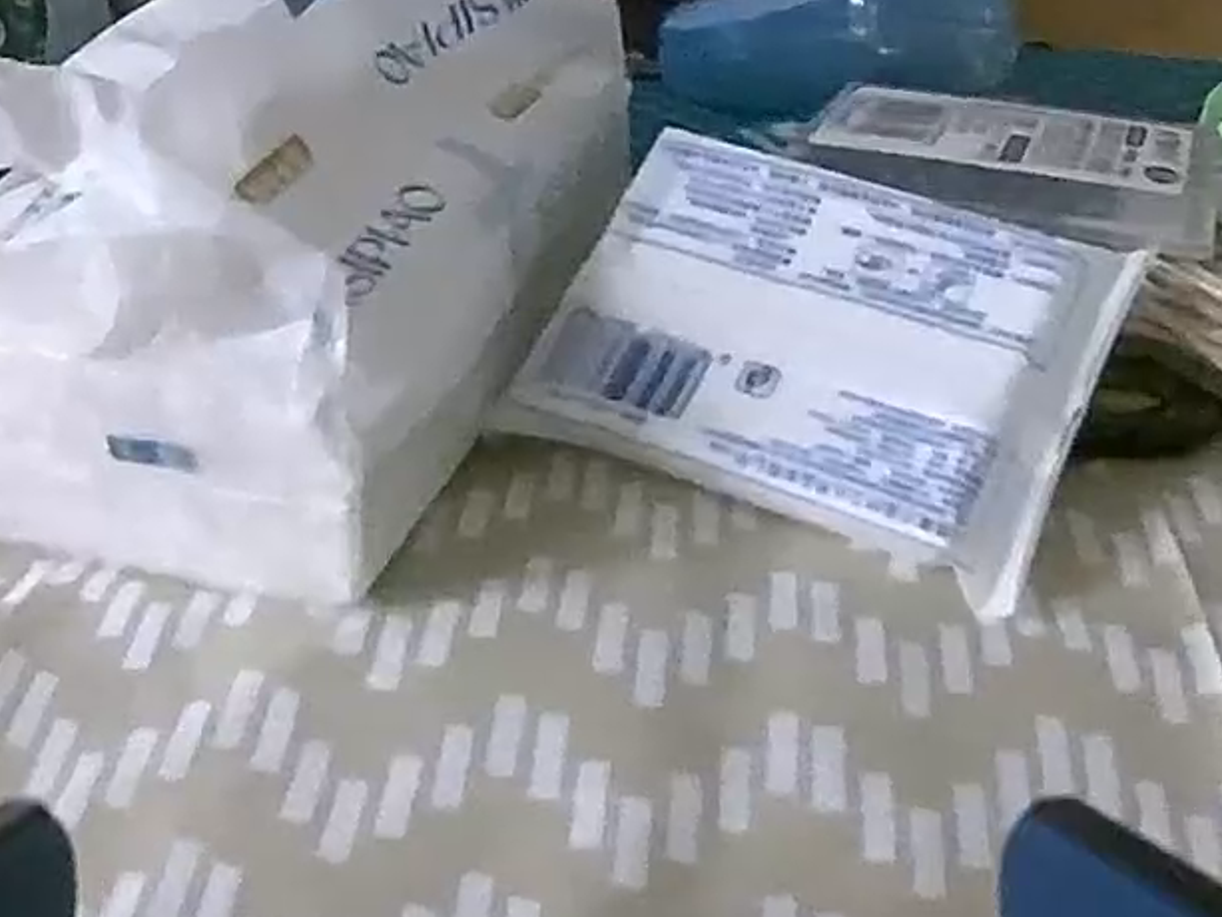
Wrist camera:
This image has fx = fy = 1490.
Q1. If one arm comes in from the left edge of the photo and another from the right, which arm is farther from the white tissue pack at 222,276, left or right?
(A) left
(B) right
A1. B

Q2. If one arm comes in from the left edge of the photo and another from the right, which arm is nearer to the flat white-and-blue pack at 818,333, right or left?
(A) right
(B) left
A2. A

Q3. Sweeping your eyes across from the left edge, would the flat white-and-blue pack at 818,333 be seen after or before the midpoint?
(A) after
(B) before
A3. A

